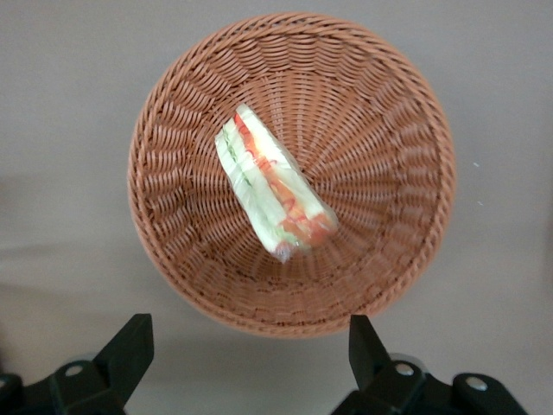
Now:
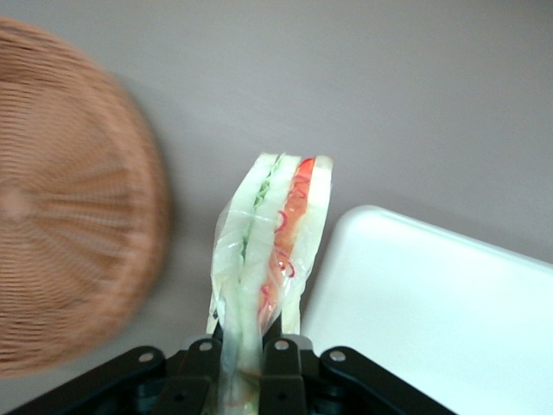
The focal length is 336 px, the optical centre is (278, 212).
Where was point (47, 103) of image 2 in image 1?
[288, 85]
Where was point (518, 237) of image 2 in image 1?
out of view
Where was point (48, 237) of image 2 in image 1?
[326, 203]
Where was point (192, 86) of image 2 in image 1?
[404, 12]
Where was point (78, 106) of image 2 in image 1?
[316, 76]
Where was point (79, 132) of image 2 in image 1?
[324, 99]
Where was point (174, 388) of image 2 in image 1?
on the gripper
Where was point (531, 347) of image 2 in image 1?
out of view
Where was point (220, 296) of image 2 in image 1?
moved
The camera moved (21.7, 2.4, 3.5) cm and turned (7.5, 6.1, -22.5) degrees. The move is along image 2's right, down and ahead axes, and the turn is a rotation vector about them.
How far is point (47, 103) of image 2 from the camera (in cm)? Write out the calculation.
Same point in image 1: (288, 85)
Lens distortion: small
Without the rotation = (288, 85) rotated by (-7.5, -6.1, 22.5) degrees = (291, 139)
Shift in x = 291 - 47 = 244 px
Pixels from centre = 291 - 278 = 13 px
Depth = (focal length * move right - pixels from centre * move ahead) / shift = (336 * 21.7 - 13 * 3.5) / 244 = (7291.2 - 45.5) / 244 = 7245.7 / 244 = 29.7 cm
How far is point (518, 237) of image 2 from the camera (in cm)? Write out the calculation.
Same point in image 1: out of view, so can't triangulate
Depth by eye: about 33.7 cm
